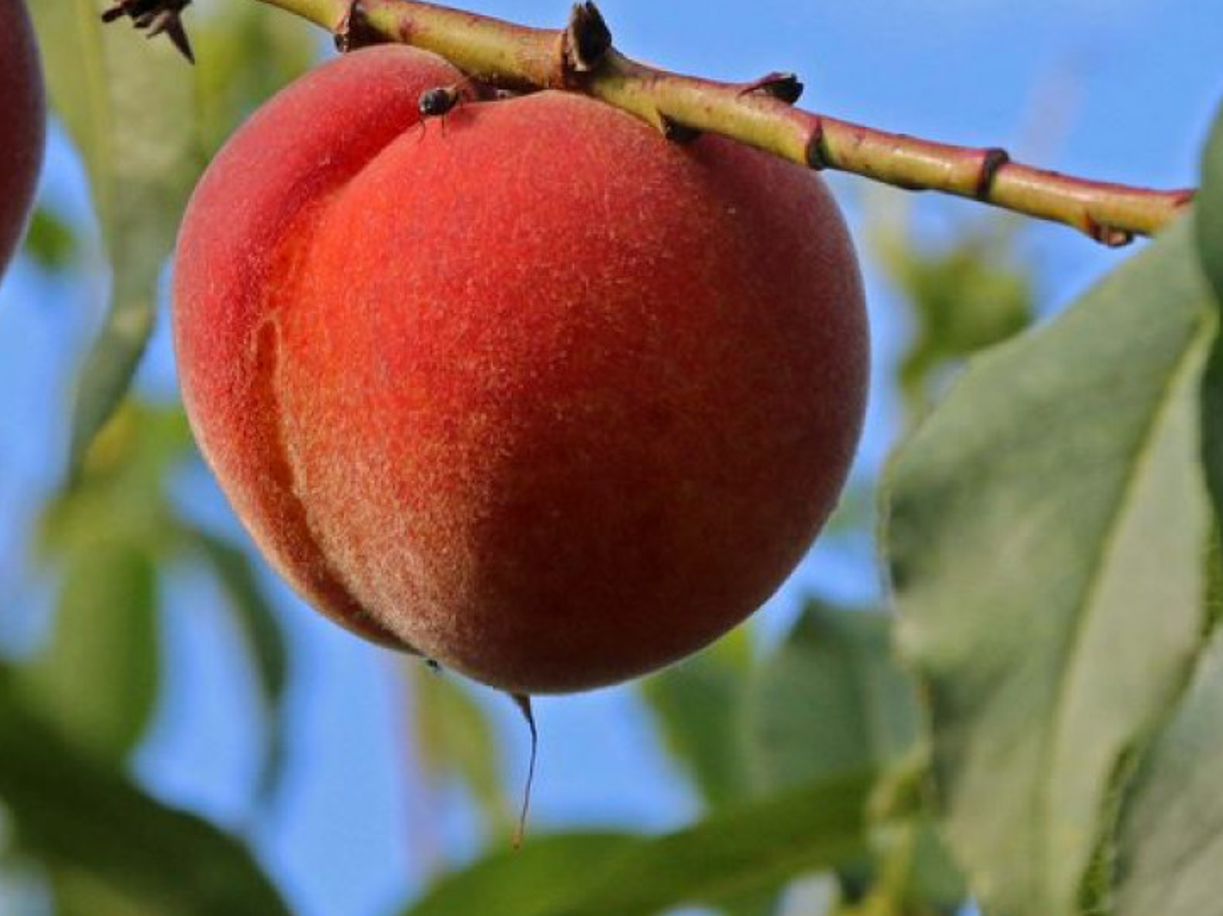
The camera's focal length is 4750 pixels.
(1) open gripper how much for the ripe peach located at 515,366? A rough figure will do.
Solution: 8 centimeters
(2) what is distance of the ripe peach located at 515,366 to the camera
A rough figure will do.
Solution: 51 centimeters
